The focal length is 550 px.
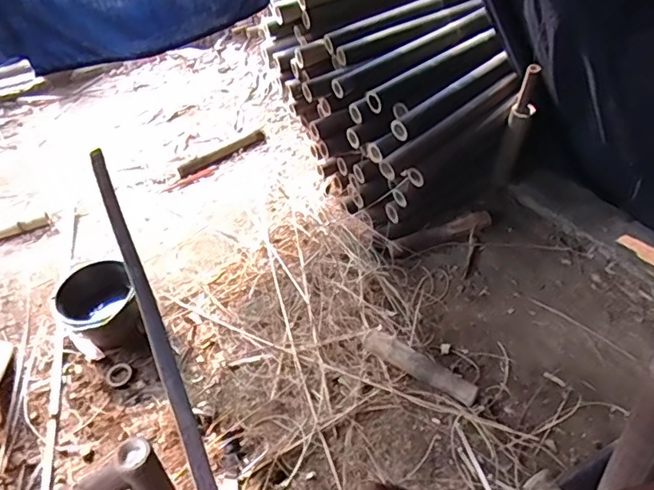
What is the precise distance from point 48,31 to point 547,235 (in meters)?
1.814

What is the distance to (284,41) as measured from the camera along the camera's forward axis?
2.112 metres

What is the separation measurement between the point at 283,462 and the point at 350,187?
0.996m

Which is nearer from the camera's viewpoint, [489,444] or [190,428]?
[190,428]

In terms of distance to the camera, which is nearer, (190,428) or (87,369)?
(190,428)

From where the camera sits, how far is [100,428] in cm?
160.1

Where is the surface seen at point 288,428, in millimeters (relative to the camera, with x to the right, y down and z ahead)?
(-108, 515, 1538)

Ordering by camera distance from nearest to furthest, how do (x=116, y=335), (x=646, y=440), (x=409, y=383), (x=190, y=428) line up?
(x=190, y=428), (x=646, y=440), (x=409, y=383), (x=116, y=335)

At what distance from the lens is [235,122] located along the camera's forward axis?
8.891ft

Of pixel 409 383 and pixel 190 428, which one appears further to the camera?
pixel 409 383

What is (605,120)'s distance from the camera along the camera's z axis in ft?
5.272

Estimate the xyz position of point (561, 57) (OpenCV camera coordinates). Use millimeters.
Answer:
(690, -553, 1612)

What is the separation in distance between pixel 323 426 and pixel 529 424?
0.568m

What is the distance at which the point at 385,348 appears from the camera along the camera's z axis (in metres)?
1.635

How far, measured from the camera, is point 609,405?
1.493 meters

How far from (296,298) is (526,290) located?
764 millimetres

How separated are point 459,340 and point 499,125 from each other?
72.7 cm

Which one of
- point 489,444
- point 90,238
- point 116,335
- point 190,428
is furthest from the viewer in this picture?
point 90,238

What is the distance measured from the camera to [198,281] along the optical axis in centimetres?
196.0

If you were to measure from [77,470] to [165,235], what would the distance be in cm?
93.2

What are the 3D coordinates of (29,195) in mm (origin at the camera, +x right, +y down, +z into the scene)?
(-1331, -219, 2438)

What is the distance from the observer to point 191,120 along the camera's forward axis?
2.782 metres

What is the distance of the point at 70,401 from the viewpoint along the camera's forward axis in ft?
5.504
